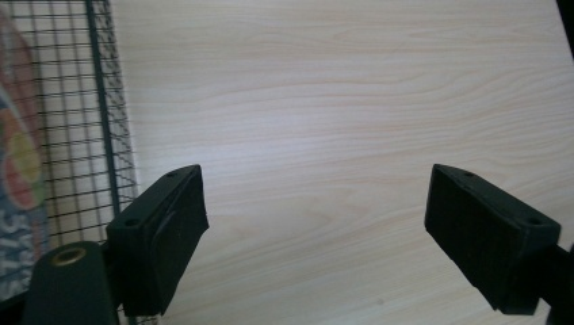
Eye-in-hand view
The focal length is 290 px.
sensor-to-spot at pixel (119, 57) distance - 240 mm
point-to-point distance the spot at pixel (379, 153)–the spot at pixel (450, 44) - 177 mm
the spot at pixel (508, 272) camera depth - 66 mm
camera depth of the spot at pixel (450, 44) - 354 mm
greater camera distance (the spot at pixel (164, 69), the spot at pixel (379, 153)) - the spot at pixel (379, 153)
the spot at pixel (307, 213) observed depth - 269 mm
